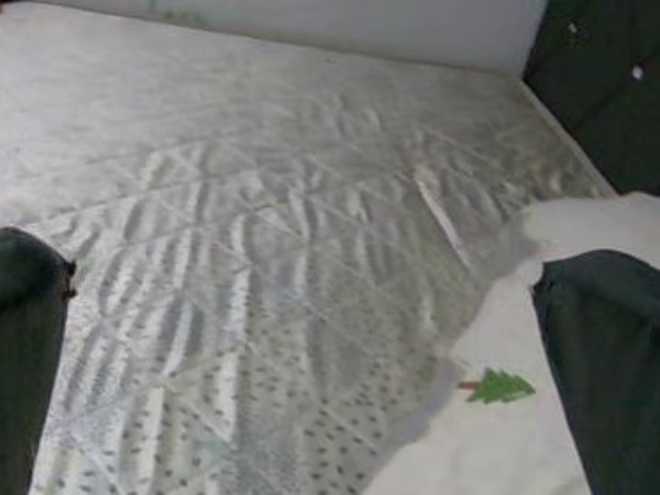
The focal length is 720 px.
**Along the viewing direction, how far away is the point at (282, 162)? Tell me briefly.**
About 105.1 centimeters.

**Let me know how far beyond the point at (31, 407) the point at (94, 80) sits along the viewing direction. Answer in a sentence.**
The point at (94, 80) is farther by 108.2 centimeters.

**Is it the case that the point at (570, 38) is closer to the camera than the point at (64, 410)?**
no

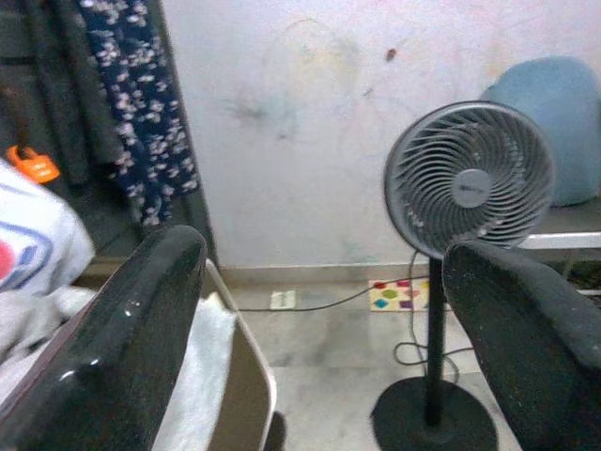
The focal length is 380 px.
**Along the viewing direction, how far away is the point at (232, 324)? Tell me briefly.**
About 33.5 centimeters.

**Let me know how far beyond the point at (53, 280) the point at (301, 335) sits along the viewing direction. Answer in a sentence.**
The point at (301, 335) is farther by 93.0 centimeters.

**Is it the case that the point at (65, 347) is closer to the camera than the point at (250, 400)?**
yes

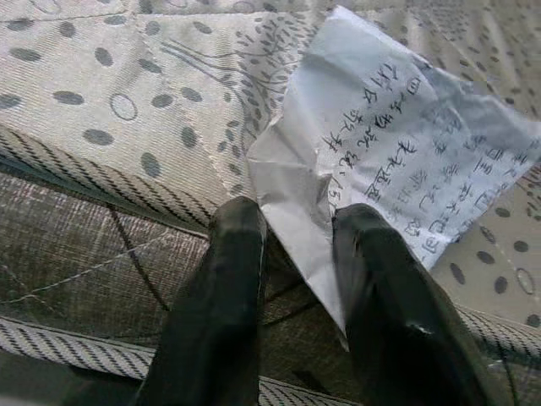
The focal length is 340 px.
**Along the viewing direction, how far away is the point at (112, 113)? Tell me briefly.**
About 11.3 centimeters.

**Is it the case that the point at (128, 74) is closer to the camera than the point at (349, 332)?**
no

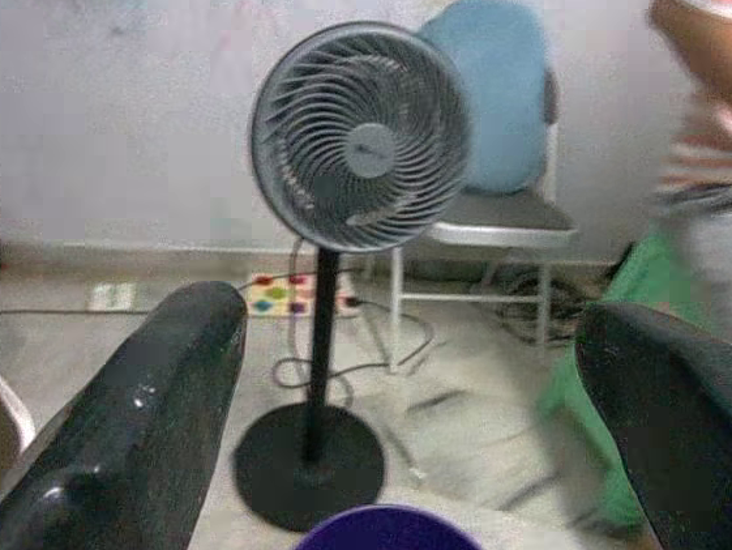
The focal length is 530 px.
**Along the viewing direction, how far away is the point at (448, 524)? Tell me briefly.**
About 64.4 centimeters.

**Is it the case that the point at (397, 45) is closer to the camera than the point at (411, 427)?**
yes

